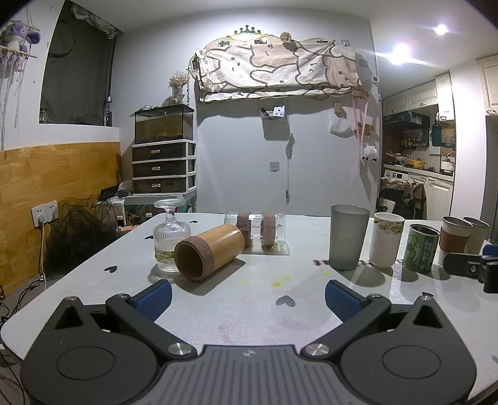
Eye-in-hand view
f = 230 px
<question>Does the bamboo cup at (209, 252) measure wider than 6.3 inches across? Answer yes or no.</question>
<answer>No</answer>
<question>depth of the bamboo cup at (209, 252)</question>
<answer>14.2 inches</answer>
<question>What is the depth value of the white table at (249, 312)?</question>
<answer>11.8 inches</answer>
